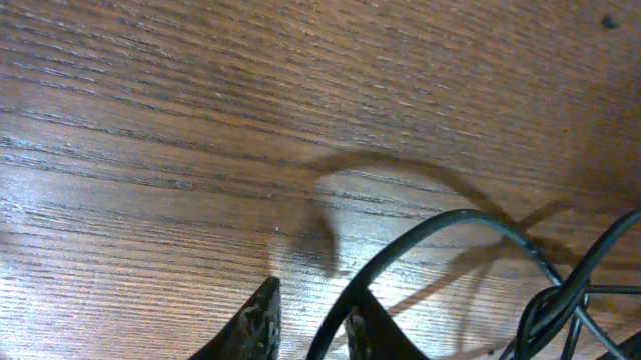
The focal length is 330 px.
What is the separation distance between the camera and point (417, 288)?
11.3 cm

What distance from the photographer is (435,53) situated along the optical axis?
0.086 meters

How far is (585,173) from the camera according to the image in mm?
111

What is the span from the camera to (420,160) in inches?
3.77

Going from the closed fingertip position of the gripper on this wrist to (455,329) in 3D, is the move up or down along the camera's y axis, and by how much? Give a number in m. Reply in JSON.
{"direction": "down", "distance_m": 0.024}

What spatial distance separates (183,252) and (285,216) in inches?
1.18

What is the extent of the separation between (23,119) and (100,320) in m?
0.058

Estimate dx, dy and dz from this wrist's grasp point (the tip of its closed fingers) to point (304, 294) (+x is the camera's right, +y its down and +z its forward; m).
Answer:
(-0.004, 0.003, 0.009)

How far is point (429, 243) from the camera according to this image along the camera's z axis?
107 mm

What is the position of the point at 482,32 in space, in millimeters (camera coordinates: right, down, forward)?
(43, -40, 86)

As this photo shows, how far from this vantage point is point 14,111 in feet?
0.232

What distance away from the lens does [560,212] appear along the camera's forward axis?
0.115m

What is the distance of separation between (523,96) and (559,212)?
48 millimetres

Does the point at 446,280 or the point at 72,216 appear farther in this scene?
the point at 446,280

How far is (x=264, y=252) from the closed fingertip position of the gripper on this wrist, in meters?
0.020

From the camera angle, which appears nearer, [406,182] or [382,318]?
[382,318]

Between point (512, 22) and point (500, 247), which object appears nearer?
point (512, 22)

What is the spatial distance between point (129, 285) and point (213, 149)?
0.152ft

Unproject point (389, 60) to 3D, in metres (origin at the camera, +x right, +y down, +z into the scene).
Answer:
(0.018, -0.031, 0.084)

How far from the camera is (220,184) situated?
3.38 inches

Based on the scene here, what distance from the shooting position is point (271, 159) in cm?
8.6

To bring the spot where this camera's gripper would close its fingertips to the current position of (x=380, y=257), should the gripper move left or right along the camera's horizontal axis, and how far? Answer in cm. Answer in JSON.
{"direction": "right", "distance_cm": 1.9}

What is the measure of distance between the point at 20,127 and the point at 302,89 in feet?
0.211

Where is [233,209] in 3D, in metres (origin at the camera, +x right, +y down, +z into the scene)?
(-0.024, 0.008, 0.089)
